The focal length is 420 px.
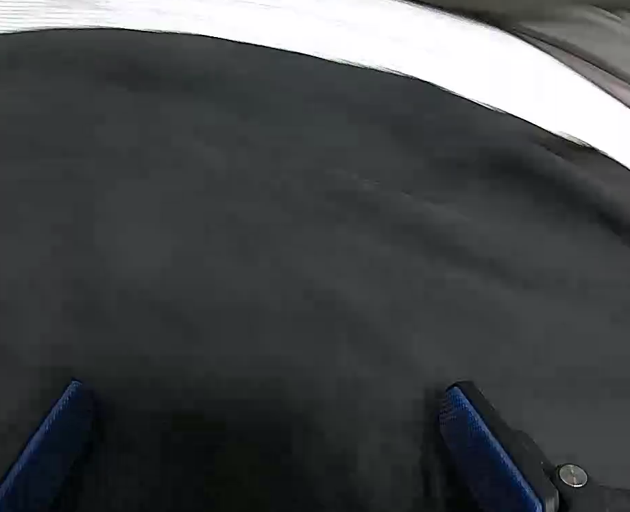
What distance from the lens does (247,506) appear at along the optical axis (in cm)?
9.8

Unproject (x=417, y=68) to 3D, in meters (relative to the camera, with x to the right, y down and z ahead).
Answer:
(0.079, -0.137, 0.283)

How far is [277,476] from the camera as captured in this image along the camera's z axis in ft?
0.34

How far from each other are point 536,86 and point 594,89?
0.12 meters

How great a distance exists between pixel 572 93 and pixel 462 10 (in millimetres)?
137

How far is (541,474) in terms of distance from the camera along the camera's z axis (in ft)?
0.23

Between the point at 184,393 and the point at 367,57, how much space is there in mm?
259

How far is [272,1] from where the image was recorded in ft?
1.02

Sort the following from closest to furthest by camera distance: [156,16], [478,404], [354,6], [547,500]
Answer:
1. [547,500]
2. [478,404]
3. [156,16]
4. [354,6]

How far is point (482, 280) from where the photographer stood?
0.14 m

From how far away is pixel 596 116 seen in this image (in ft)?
1.06

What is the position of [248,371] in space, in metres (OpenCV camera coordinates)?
(-0.018, 0.033, 0.116)

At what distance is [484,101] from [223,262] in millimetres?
243

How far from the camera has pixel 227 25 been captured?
0.908 ft

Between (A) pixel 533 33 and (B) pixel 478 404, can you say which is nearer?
(B) pixel 478 404

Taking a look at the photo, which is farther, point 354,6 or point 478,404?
point 354,6

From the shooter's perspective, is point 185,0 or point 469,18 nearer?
point 185,0

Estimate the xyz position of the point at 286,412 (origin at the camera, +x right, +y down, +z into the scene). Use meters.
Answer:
(-0.007, 0.044, 0.112)

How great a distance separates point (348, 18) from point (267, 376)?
12.17 inches

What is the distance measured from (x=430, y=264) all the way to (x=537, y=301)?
4.8cm

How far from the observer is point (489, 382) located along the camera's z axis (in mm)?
128

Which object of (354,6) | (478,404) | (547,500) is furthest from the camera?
(354,6)

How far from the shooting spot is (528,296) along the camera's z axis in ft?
0.48
